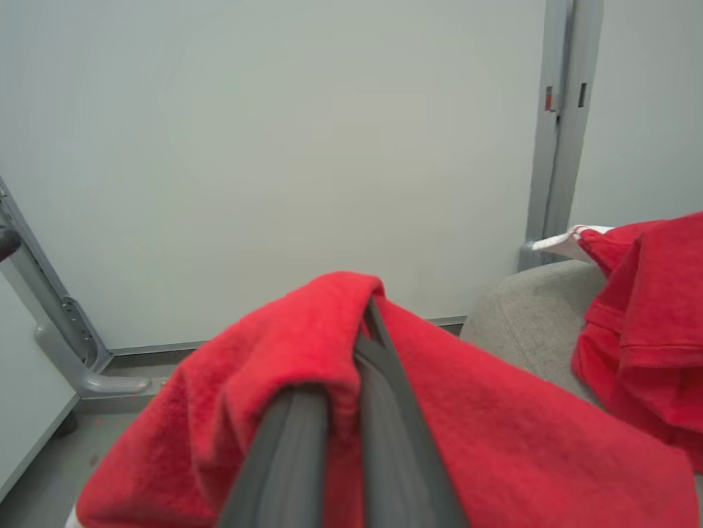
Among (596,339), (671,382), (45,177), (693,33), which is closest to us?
(671,382)

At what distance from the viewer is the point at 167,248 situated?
2.269 ft

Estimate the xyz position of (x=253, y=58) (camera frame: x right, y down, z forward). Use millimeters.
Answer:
(-147, -311, 531)

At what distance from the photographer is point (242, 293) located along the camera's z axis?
744 millimetres

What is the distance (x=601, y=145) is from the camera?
0.60 m

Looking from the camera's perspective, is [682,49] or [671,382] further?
[682,49]

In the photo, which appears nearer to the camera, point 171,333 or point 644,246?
point 644,246

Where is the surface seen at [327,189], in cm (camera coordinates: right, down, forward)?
(-4.2, -13.1, 63.5)

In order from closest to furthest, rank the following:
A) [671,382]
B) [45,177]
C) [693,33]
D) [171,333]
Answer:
[671,382] < [693,33] < [45,177] < [171,333]

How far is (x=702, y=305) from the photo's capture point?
19.3 cm

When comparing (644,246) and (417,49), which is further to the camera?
(417,49)

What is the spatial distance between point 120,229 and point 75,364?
0.29 m

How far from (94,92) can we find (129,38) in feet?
0.35

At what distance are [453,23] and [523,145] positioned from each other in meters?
0.22

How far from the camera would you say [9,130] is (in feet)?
1.88

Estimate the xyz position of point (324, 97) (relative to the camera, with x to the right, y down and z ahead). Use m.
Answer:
(-0.043, -0.261, 0.561)

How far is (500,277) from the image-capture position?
72.1cm

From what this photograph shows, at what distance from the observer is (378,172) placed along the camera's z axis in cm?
62.0

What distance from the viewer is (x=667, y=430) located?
0.21 m

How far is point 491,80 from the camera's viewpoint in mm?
553

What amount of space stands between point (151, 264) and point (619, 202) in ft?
2.91

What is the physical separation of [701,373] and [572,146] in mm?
509

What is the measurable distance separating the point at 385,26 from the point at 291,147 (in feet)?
0.74
